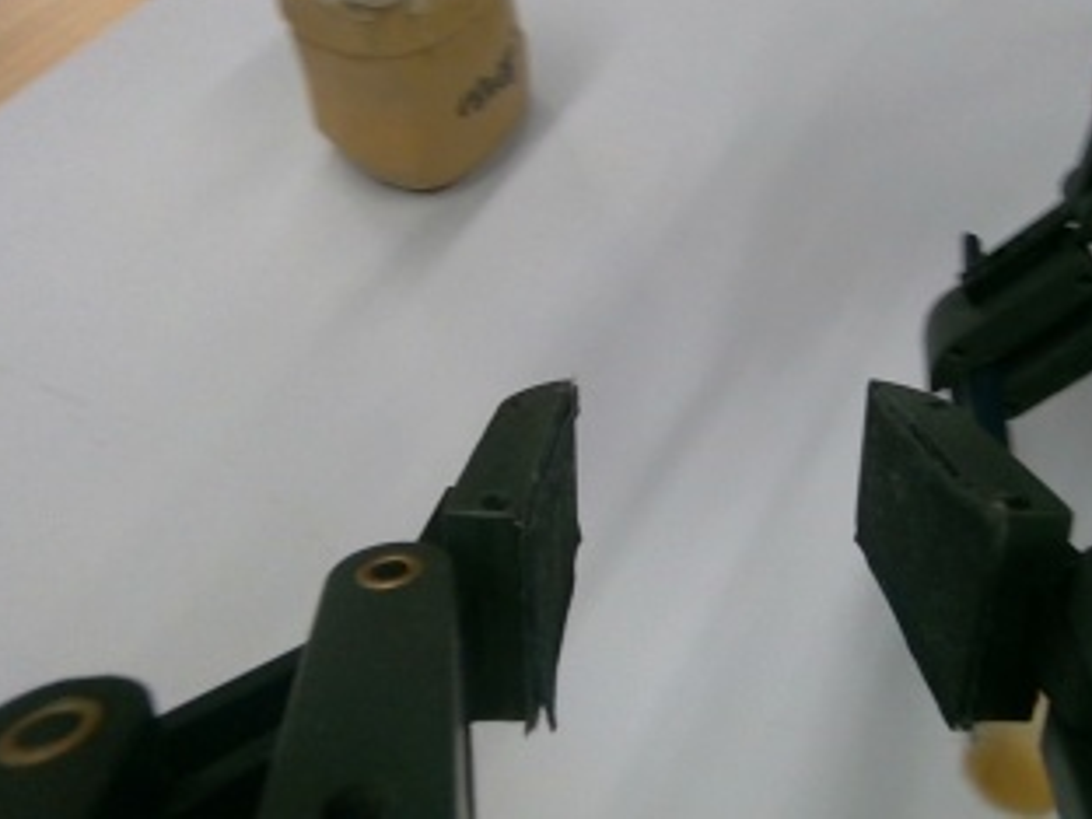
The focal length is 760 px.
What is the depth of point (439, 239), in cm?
28.4
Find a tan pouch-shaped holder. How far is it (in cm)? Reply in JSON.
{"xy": [414, 64], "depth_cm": 24.6}
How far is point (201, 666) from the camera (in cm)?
21.8
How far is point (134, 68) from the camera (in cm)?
32.5
